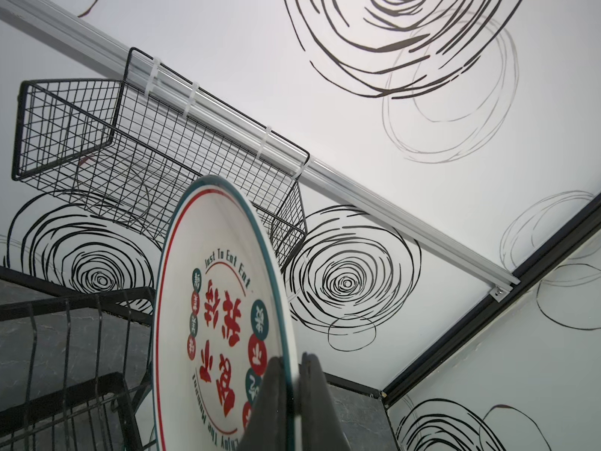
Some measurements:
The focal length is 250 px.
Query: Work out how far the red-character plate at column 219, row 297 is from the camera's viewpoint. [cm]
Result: 15.3 centimeters
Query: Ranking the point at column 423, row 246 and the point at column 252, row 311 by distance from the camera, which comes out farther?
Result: the point at column 423, row 246
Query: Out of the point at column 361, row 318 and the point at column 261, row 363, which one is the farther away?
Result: the point at column 361, row 318
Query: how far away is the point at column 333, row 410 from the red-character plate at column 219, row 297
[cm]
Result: 10.3 centimeters
